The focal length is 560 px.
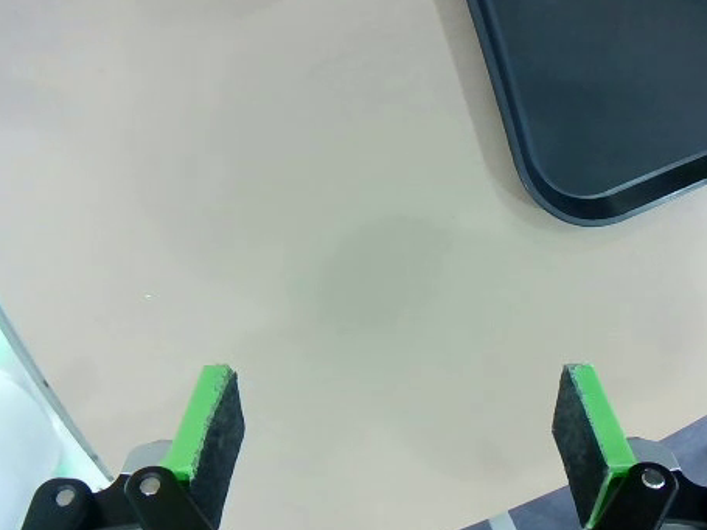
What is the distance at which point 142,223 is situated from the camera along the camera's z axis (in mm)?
297

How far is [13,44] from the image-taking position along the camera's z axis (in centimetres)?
25.1

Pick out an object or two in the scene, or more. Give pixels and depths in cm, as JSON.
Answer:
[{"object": "beige table", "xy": [222, 160], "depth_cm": 29.1}]

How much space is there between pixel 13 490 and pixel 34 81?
0.34m

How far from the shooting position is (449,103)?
29.3cm

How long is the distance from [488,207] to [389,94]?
8.8 centimetres

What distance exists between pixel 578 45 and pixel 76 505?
0.31m

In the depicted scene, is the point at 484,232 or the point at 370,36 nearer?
the point at 370,36

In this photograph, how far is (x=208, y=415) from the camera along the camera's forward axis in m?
0.11

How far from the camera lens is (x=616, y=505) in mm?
78

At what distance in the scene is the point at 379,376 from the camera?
0.35m

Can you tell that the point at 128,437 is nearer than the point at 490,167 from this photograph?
No

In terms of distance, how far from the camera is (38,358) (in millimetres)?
318

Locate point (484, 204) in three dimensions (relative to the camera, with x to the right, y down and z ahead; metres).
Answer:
(0.075, -0.035, 0.316)

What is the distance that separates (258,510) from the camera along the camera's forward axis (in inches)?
15.02

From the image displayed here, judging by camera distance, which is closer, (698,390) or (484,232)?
(484,232)

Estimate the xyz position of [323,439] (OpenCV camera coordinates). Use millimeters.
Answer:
(-21, 116, 363)

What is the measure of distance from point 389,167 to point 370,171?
0.01 m
